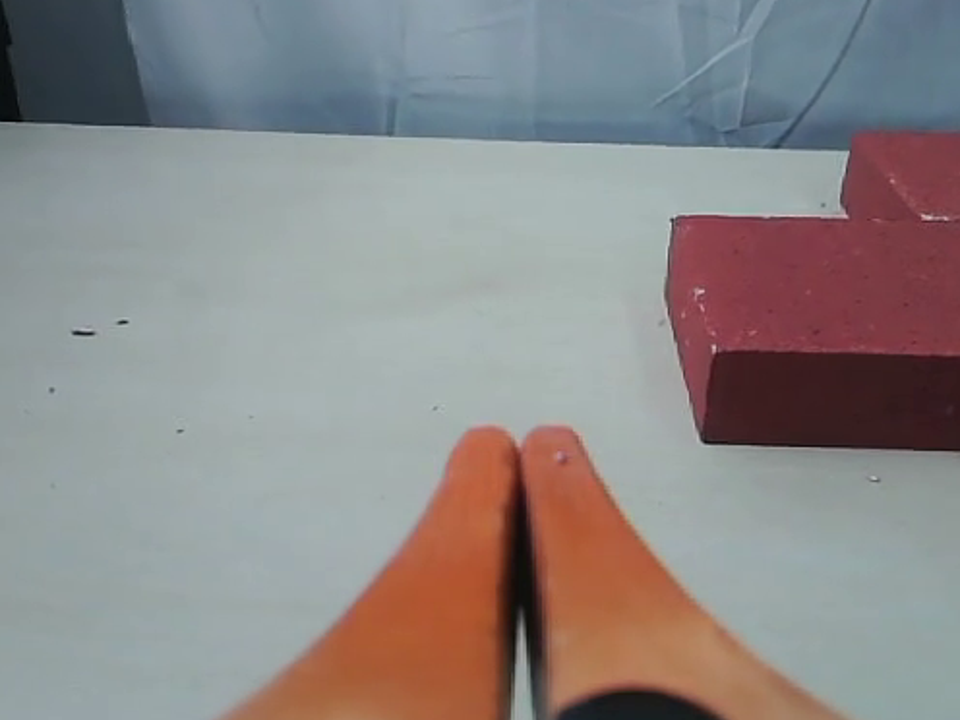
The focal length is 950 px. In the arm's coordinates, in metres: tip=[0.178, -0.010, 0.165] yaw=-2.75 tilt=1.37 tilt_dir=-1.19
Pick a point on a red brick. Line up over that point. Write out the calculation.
Red brick: at (899, 322)
Where the gripper would land: below the image
Offset right in the image ≈ 0.173 m
Offset up in the image ≈ 0.241 m
Image right, in the arm's axes = (cos(yaw), sin(yaw)) = (cos(-2.75), sin(-2.75)) = (-0.924, -0.382)
Image up, in the arm's axes = (-sin(yaw), cos(yaw)) = (0.382, -0.924)
Move = offset right × image right + offset up × image up = 0.173 × (-0.924, -0.382) + 0.241 × (0.382, -0.924) = (-0.068, -0.289) m
New position = tip + move = (0.178, -0.010) + (-0.068, -0.289) = (0.110, -0.299) m
Length of the move = √((-0.068)² + (-0.289)²) = 0.297 m
Lined up before moving (within 0.02 m)? 0.297 ≥ 0.02, so no
